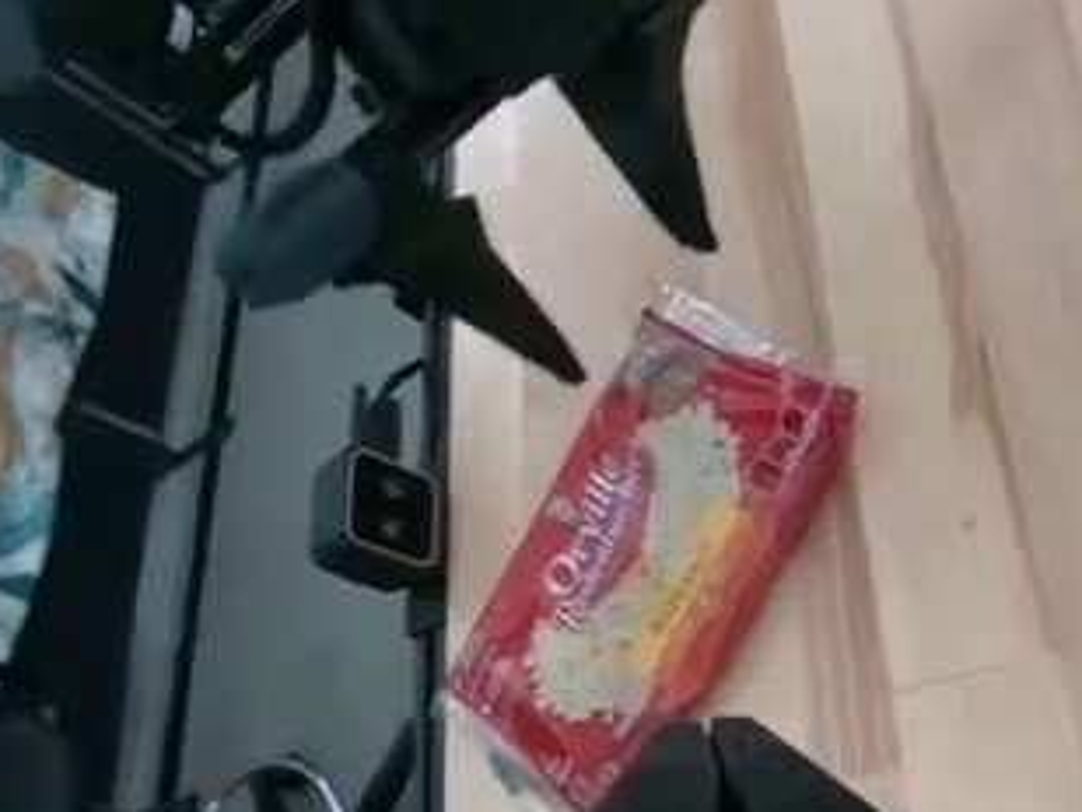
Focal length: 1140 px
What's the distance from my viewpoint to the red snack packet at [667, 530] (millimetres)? It's about 378 mm away.
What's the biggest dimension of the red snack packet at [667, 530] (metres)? My estimate is 0.171 m.
